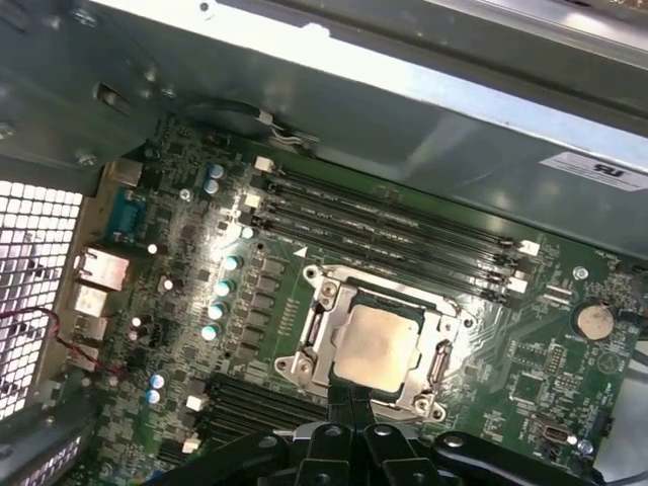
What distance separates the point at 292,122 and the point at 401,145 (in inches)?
2.12

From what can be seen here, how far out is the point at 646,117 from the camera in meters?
0.08

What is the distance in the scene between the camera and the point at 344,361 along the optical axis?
0.22 meters

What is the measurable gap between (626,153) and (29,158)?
18.2 cm

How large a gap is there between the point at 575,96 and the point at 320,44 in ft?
0.17

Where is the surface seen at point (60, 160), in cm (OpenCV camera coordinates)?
(-10.2, -3.4, 15.5)

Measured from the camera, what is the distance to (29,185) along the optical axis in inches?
6.25

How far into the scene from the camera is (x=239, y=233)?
23.0 centimetres

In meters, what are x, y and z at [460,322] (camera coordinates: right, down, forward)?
(0.078, 0.042, 0.225)

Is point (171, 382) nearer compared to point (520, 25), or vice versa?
point (520, 25)

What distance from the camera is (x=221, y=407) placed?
0.753 ft

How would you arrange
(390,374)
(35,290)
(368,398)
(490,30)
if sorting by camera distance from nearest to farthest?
(490,30), (368,398), (35,290), (390,374)

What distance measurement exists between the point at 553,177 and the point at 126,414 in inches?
9.86

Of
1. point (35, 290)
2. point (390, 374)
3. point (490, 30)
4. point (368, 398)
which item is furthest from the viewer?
point (390, 374)

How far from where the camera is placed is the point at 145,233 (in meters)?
0.23

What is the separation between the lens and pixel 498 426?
231mm

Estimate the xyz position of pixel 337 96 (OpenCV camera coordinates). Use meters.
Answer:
(0.005, -0.049, 0.131)

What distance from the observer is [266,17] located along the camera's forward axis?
7.9 centimetres

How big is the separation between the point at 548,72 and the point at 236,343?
202 mm

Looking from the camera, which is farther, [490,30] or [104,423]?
[104,423]

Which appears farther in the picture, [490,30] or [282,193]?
[282,193]

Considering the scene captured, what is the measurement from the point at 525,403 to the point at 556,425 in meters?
0.02

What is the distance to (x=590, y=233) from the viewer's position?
0.659 feet
